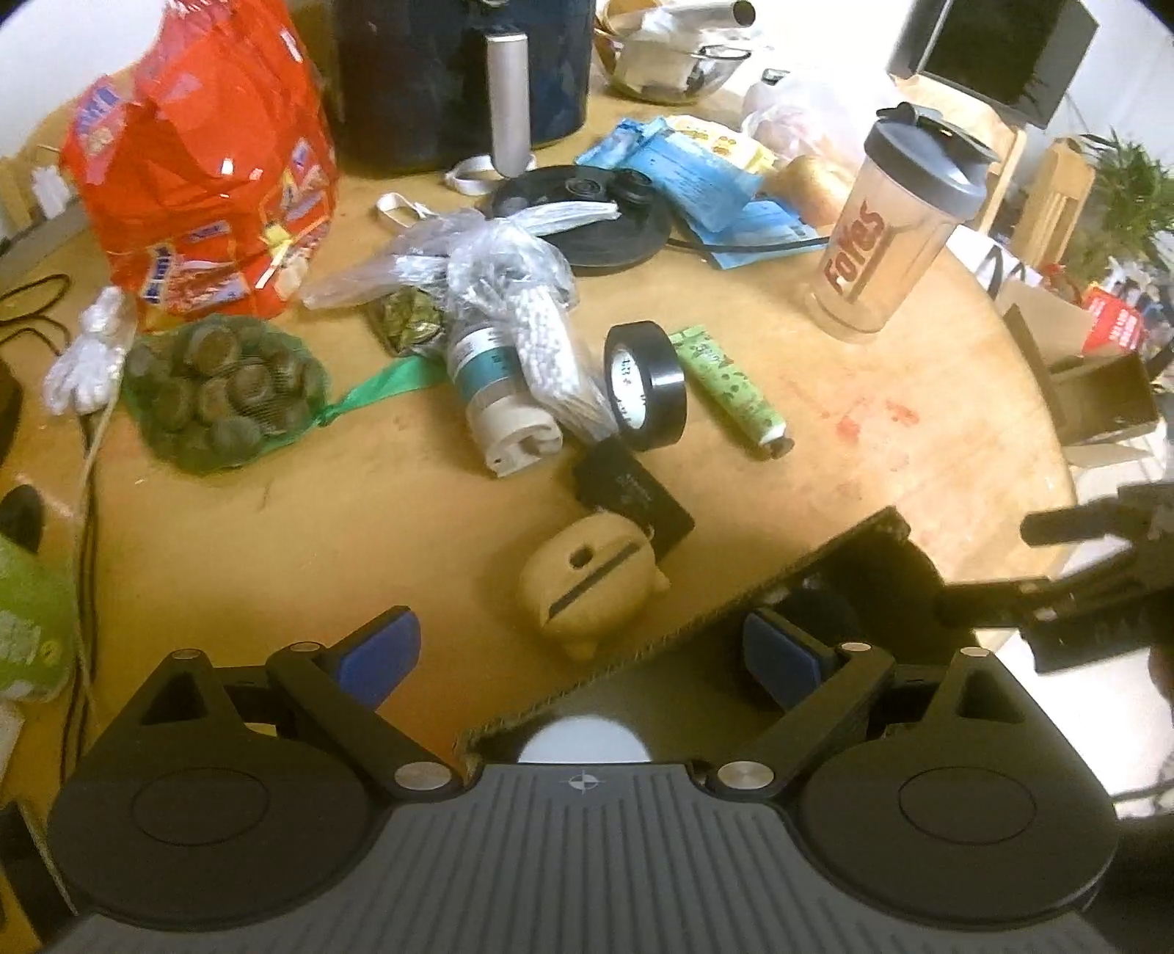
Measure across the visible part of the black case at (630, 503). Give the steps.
True size ≈ 7.0 cm
Edge pixels: (584, 454), (672, 548)
Size in pixels = sqrt((672 - 584)^2 + (548 - 454)^2) = 129 px
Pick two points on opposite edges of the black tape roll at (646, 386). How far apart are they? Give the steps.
True size ≈ 6.9 cm
Edge pixels: (632, 322), (657, 448)
Size in pixels = sqrt((657 - 632)^2 + (448 - 322)^2) = 128 px
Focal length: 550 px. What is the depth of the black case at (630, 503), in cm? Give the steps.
Depth = focal length * true size / size in pixels = 550 * 7.0 / 129 = 29.8 cm
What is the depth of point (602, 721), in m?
0.192
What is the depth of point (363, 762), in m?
0.062
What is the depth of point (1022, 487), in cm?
35.5
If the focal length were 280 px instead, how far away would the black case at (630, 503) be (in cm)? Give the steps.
Depth = focal length * true size / size in pixels = 280 * 7.0 / 129 = 15.2 cm
